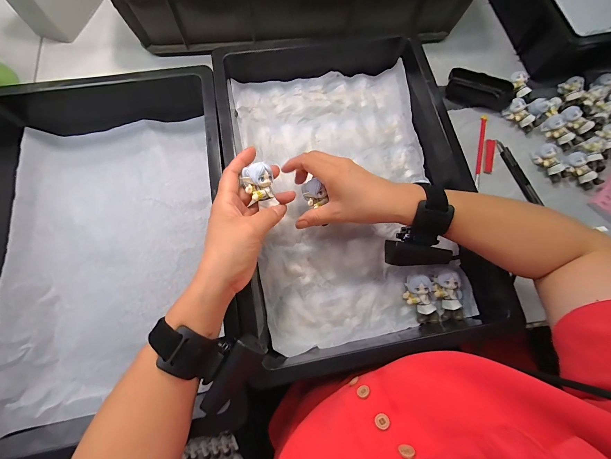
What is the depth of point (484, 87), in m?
0.488
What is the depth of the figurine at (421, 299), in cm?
36.8
